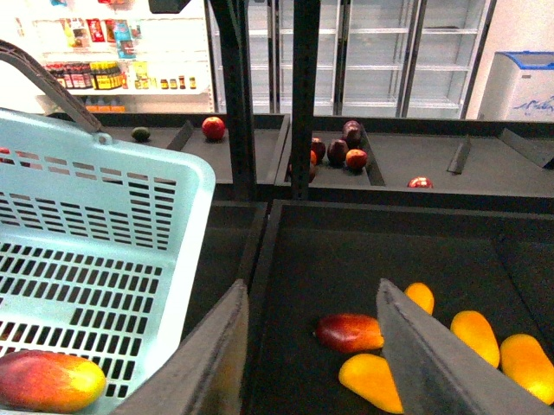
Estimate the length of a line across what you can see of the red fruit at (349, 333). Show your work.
True size ≈ 6.3 cm
Endpoints: (349, 313), (349, 352)
Apparent size = 352 − 313 = 39 px
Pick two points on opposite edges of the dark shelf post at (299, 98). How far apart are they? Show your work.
True size ≈ 4.5 cm
Endpoints: (292, 98), (313, 100)
Apparent size = √((313 − 292)² + (100 − 98)²) = 21 px
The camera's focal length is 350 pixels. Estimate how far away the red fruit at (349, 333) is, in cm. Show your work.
Depth = focal length × true size ÷ apparent size = 350 × 6.3 ÷ 39 = 56.5 cm
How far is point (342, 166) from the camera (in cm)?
115.7
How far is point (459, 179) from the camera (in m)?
1.037
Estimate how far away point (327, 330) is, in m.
0.560
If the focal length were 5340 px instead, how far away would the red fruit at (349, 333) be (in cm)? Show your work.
Depth = focal length × true size ÷ apparent size = 5340 × 6.3 ÷ 39 = 862.6 cm
